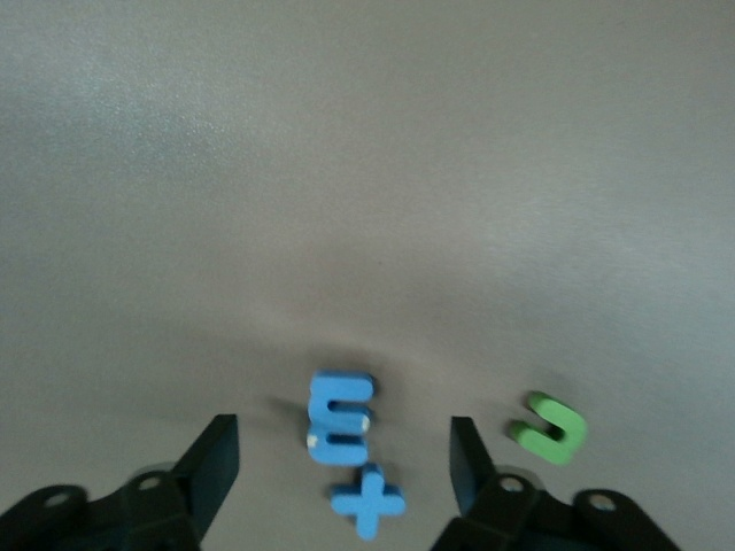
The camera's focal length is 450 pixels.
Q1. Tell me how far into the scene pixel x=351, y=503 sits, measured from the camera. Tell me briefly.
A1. Close to 17.9 cm.

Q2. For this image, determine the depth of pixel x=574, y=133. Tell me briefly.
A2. 16.5 cm.

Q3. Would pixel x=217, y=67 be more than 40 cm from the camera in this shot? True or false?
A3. False

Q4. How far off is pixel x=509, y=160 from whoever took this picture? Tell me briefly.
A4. Depth: 16.5 cm.

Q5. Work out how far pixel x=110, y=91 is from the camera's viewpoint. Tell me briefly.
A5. Roughly 15.4 cm from the viewpoint.

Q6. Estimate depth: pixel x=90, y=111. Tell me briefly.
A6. The depth is 15.5 cm.

